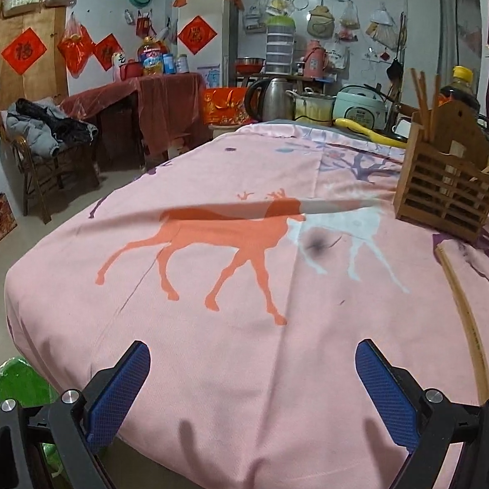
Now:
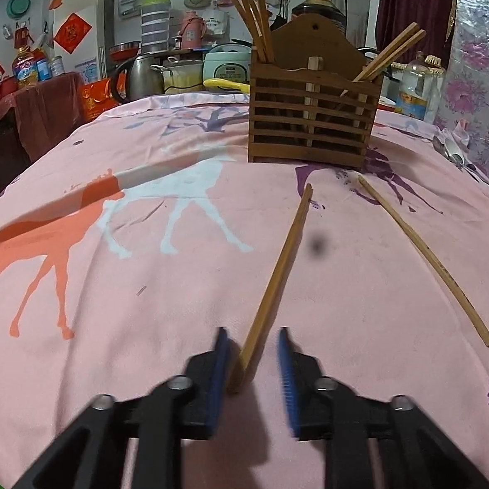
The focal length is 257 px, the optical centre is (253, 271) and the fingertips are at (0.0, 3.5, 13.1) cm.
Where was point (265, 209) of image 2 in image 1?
[413, 264]
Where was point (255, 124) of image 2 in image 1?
[409, 190]
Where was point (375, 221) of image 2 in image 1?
[480, 290]
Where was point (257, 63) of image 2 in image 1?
[421, 142]
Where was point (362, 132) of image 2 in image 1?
[480, 215]
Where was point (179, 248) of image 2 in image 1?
[361, 277]
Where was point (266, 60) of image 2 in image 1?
[428, 140]
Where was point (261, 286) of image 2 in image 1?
[416, 320]
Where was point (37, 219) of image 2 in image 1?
[220, 212]
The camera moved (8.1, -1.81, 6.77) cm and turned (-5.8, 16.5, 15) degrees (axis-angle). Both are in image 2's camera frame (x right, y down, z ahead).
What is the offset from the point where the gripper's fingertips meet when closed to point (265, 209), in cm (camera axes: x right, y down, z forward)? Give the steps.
In image 1: (413, 264)
Lens distortion: too large to triangulate
Depth ~ 20.9 cm
Right of the camera = (x - centre x) * depth / focal length = (265 - 253) * 20.9 / 257 = 1.0 cm
Down from the camera = (y - centre y) * depth / focal length = (209 - 271) * 20.9 / 257 = -5.0 cm
Offset = (right, down, depth) - fingertips = (1.0, -5.0, 20.9) - (0.0, 3.5, 13.1) = (1.0, -8.5, 7.8) cm
Between the fingers? no
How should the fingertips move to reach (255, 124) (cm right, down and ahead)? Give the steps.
In image 1: (409, 190)
Lens distortion: too large to triangulate
Depth ~ 25.0 cm
Right of the camera ~ 0.2 cm
Down from the camera ~ -16.2 cm
Offset = (right, down, depth) - fingertips = (0.2, -16.2, 25.0) - (0.0, 3.5, 13.1) = (0.2, -19.7, 11.9) cm
Between the fingers? no
